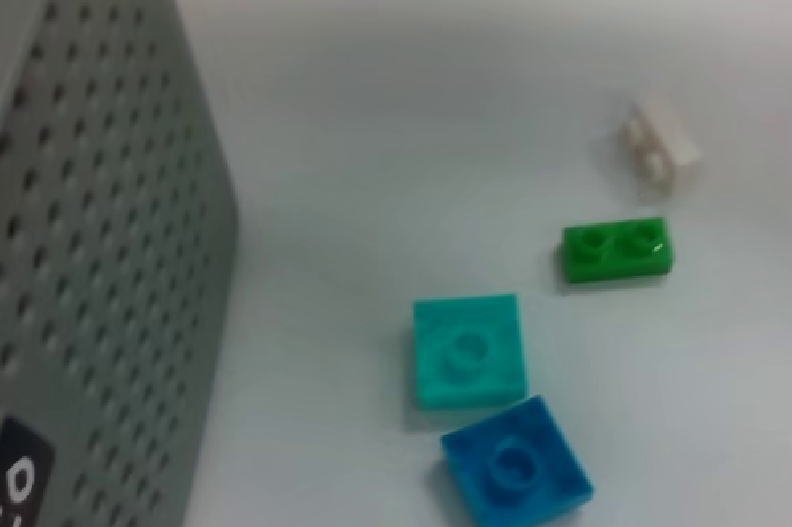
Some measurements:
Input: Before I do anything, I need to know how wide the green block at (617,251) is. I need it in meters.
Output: About 0.018 m
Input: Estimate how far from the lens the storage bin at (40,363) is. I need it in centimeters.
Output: About 18.5 cm
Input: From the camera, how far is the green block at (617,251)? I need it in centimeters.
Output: About 30.0 cm
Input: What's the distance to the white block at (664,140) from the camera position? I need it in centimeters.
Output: About 31.7 cm
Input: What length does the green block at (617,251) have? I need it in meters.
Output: About 0.033 m
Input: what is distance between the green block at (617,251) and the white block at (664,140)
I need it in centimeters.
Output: About 4.5 cm
